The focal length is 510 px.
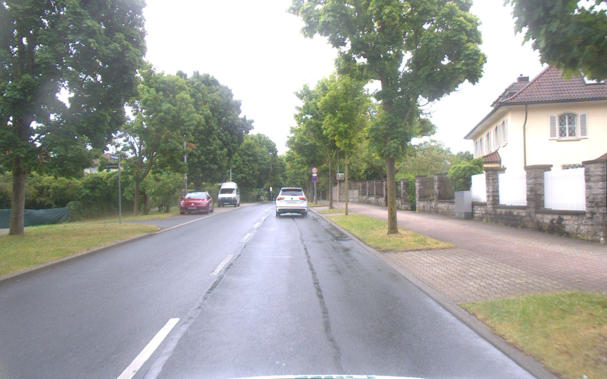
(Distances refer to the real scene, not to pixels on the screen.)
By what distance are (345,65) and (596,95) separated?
22.8 metres

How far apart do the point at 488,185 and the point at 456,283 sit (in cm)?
1240

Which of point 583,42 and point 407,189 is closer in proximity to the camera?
point 583,42

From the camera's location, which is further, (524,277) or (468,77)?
(468,77)

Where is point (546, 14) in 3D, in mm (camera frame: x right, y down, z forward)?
(2181, -1502, 4682)

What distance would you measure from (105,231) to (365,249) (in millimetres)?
9492

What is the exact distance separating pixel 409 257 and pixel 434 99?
18.8ft

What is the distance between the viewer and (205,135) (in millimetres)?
46526

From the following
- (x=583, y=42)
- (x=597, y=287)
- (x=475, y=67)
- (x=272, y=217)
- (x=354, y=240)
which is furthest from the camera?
(x=272, y=217)

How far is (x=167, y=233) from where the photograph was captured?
1689 cm

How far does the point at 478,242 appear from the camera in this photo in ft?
40.5

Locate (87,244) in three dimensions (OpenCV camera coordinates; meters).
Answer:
(-5.37, 1.35, 12.42)

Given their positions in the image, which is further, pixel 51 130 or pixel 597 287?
pixel 51 130

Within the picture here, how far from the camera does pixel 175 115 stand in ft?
102

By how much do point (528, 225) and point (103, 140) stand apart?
14.6 m

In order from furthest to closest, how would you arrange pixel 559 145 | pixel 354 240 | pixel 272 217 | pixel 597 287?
pixel 559 145 → pixel 272 217 → pixel 354 240 → pixel 597 287

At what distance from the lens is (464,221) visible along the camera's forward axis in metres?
18.4

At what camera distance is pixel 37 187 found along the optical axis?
106 ft

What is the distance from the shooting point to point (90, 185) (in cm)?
3455

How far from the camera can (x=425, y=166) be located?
3411 centimetres

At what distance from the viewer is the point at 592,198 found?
12.7m

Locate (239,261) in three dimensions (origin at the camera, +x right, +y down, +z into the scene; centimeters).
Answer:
(-141, 146, 1043)

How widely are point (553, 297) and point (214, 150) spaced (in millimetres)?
39572
